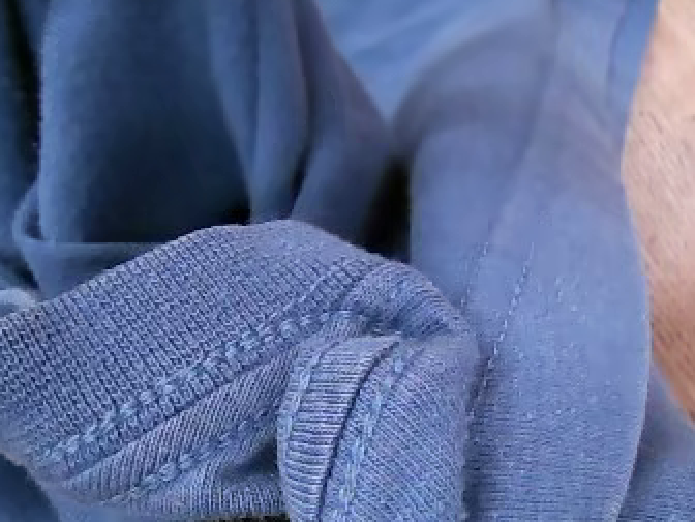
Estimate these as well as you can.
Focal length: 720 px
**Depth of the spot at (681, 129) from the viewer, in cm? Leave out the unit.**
26.0

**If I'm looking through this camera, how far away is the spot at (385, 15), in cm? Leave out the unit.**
29.0

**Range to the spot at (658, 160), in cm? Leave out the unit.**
25.8

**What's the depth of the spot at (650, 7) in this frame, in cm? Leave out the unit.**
27.9

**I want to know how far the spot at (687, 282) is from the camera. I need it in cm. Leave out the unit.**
24.0

